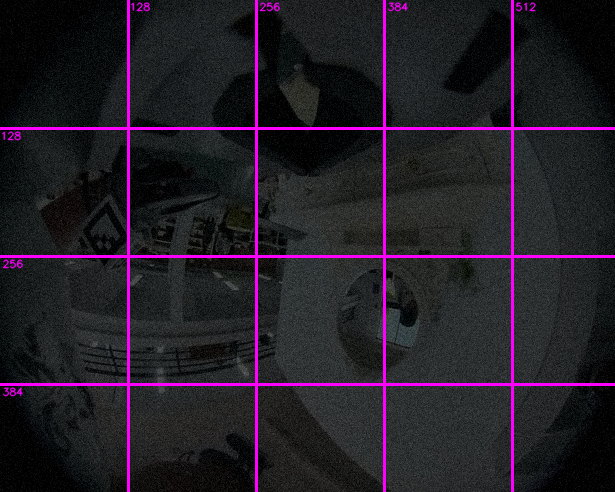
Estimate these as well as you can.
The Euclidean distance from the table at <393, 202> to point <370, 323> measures 26 inches.
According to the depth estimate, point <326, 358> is 33 inches from the camera.
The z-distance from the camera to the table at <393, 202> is 15 inches.
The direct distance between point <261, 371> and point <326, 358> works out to 194 inches.
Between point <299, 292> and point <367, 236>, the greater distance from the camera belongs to point <299, 292>.
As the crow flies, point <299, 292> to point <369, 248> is 27 inches.
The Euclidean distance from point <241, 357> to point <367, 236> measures 157 inches.
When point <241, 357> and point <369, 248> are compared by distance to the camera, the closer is point <369, 248>.
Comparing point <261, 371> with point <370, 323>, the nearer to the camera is point <370, 323>.
